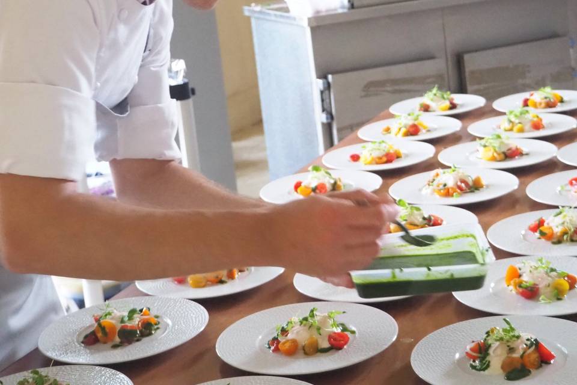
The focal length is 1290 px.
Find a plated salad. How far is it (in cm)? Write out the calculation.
Position in the image: (508, 353)
Opposite edges: (465, 352), (554, 354)
Size in the image = √((554 − 465)² + (354 − 352)²) = 89 px
Real size ≈ 13.1 cm
Distance = focal length × real size / size in the image = 1290 × 13.1 / 89 = 189.9 cm
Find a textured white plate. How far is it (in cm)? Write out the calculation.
Position in the image: (265, 323)
Opposite edges: (216, 349), (396, 329)
Size in the image = √((396 − 216)² + (349 − 329)²) = 181 px
Real size ≈ 28.9 cm
Distance = focal length × real size / size in the image = 1290 × 28.9 / 181 = 206.0 cm
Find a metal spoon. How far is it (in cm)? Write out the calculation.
Position in the image: (416, 238)
Opposite edges: (393, 222), (431, 244)
Size in the image = √((431 − 393)² + (244 − 222)²) = 44 px
Real size ≈ 6.6 cm
Distance = focal length × real size / size in the image = 1290 × 6.6 / 44 = 193.5 cm
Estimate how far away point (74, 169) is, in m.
1.872
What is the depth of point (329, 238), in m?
1.825
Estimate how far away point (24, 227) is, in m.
1.832
